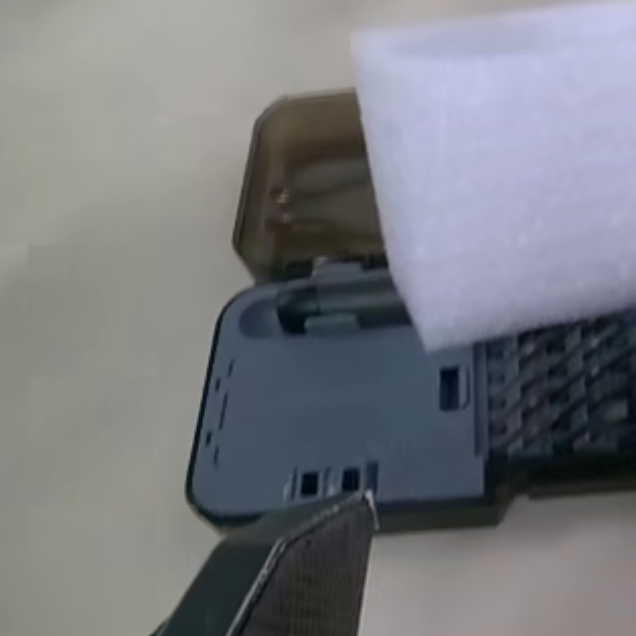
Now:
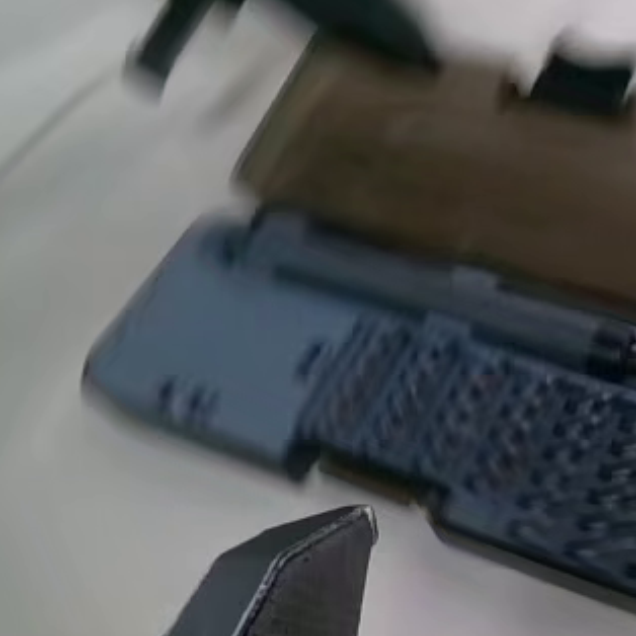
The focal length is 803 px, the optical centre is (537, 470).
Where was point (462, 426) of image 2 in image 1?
moved
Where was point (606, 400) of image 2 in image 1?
moved
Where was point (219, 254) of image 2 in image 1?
moved
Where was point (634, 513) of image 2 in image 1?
moved
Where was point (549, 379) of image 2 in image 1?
moved
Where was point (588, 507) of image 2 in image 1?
moved
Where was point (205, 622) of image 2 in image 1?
on the gripper
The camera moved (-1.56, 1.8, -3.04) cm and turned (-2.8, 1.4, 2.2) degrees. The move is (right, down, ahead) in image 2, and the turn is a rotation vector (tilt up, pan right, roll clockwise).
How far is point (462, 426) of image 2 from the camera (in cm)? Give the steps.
In image 1: it moved, so can't triangulate
Depth by eye ≈ 22.2 cm
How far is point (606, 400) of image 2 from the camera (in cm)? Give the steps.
In image 1: it moved, so can't triangulate
Depth by eye ≈ 22.1 cm
